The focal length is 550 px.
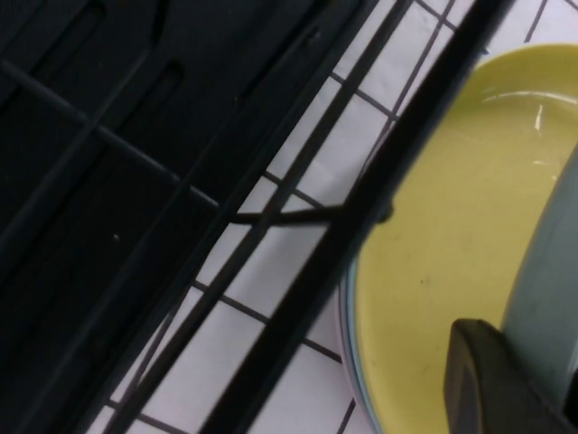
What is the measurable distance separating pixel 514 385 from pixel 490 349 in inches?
0.50

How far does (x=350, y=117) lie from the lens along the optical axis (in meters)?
0.27

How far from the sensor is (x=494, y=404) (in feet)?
0.27

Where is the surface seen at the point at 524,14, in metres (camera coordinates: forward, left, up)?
(0.316, -0.133, 0.119)

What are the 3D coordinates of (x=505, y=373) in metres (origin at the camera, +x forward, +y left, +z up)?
(0.089, -0.034, -0.024)

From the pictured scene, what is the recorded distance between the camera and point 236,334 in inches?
8.95

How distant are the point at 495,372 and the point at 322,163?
6.99 inches

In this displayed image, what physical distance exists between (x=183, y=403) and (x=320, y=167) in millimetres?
119

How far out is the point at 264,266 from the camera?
0.771ft

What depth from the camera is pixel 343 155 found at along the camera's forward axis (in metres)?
0.26

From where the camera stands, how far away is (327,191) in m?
0.26

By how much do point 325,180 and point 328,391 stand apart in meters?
0.10

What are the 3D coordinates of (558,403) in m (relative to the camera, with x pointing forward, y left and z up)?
(0.089, -0.043, -0.029)

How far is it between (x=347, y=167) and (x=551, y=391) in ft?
0.59

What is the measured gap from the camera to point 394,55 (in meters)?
0.28

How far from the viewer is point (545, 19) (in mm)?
321

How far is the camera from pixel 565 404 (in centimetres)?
8.9
